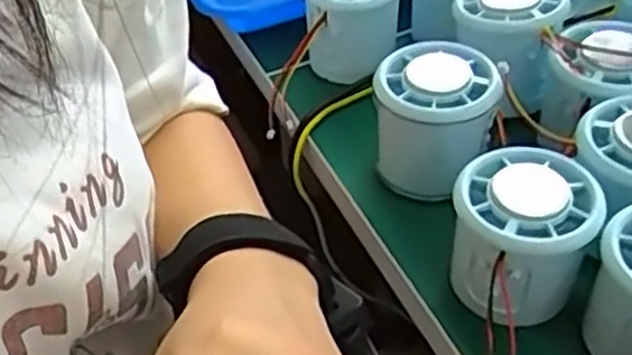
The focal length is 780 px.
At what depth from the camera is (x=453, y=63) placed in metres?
0.37

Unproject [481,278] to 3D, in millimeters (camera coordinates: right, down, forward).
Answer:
(66, 41, 320)

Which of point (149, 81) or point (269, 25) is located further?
point (269, 25)

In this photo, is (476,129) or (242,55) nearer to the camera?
(476,129)

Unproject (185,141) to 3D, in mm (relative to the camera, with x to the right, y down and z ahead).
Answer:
(-65, -18, 381)

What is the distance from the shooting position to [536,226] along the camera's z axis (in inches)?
11.81

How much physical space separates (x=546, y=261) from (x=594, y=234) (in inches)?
0.78

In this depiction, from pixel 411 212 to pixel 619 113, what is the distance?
0.10 metres

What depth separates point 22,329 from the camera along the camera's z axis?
243 mm

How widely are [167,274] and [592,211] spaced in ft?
0.53

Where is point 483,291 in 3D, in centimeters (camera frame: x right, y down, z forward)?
(6.8, 4.7, 32.2)

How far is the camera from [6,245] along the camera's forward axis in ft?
0.72

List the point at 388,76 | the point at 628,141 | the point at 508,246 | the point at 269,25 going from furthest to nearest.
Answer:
the point at 269,25 > the point at 388,76 > the point at 628,141 > the point at 508,246

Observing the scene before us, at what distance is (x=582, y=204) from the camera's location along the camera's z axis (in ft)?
1.01

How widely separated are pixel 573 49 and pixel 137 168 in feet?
0.69

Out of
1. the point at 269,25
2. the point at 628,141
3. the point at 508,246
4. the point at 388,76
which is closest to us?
the point at 508,246

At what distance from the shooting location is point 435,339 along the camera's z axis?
0.35m

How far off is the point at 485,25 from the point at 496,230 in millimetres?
137

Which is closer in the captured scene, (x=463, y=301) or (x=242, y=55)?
(x=463, y=301)

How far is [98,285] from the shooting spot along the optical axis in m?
0.26

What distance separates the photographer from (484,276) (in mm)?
317

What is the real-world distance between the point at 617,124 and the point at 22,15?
24.2cm

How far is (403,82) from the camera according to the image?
0.36 m
